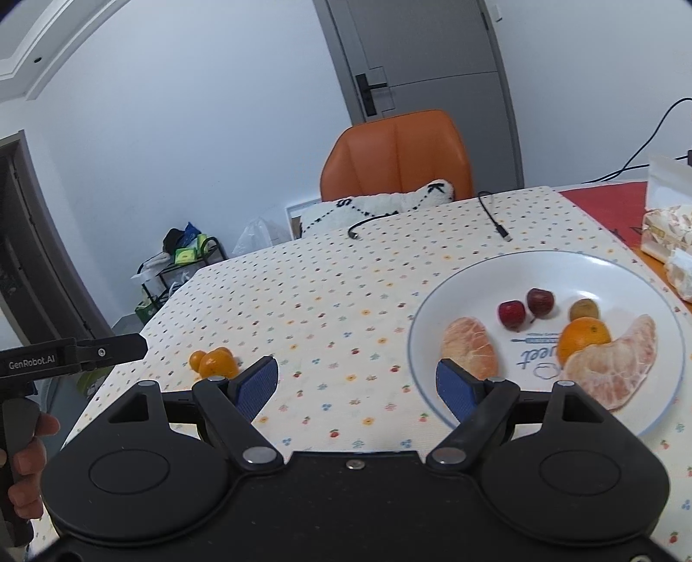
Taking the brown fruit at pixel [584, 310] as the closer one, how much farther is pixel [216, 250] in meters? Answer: 1.74
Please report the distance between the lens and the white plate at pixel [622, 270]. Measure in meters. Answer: 0.20
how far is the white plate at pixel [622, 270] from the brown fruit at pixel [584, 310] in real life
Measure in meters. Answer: 0.06
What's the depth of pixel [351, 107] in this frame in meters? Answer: 1.51
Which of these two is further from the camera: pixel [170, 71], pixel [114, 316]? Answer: pixel [114, 316]
